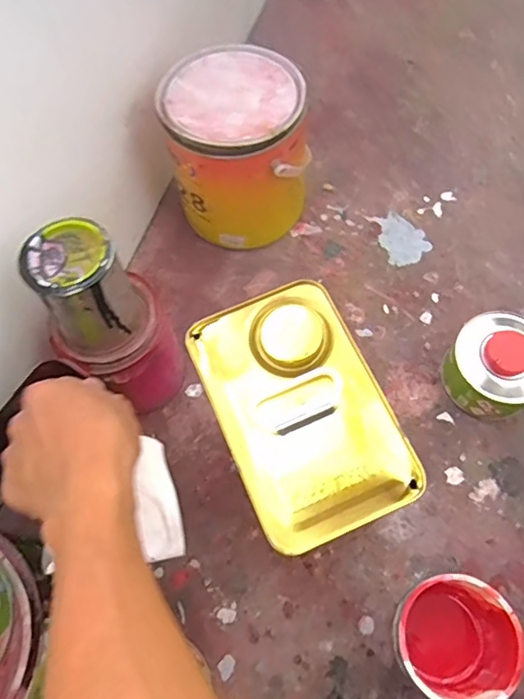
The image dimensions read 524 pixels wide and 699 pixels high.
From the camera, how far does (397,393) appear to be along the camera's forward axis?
630 millimetres

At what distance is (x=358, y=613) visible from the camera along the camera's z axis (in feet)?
1.765

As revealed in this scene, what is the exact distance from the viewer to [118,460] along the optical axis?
1.024ft

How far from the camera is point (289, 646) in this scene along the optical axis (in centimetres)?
53.0

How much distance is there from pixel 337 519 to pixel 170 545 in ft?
0.370

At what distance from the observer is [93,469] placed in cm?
30.3

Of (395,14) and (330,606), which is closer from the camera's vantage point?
(330,606)

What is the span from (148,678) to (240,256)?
0.559 metres

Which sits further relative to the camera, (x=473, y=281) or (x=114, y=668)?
(x=473, y=281)

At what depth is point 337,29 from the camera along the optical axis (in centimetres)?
89.0

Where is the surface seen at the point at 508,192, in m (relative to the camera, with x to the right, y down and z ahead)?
(0.324, -0.206, 0.727)

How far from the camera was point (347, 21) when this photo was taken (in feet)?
2.948

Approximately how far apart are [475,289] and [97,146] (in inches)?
18.28

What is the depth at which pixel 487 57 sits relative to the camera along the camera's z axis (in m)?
0.843

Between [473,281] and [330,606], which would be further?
[473,281]

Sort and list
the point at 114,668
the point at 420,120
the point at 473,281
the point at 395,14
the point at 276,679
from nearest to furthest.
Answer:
1. the point at 114,668
2. the point at 276,679
3. the point at 473,281
4. the point at 420,120
5. the point at 395,14

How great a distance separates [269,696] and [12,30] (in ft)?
2.175

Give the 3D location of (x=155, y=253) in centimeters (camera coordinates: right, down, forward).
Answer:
(-13.7, -12.4, 71.5)

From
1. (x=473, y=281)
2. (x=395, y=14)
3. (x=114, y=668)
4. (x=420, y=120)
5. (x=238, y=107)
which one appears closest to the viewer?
(x=114, y=668)

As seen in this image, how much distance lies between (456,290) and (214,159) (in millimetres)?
325

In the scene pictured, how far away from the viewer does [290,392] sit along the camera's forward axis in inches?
14.48

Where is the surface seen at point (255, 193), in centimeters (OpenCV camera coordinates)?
(-0.8, -17.4, 61.8)

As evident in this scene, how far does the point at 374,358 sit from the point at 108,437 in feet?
1.282
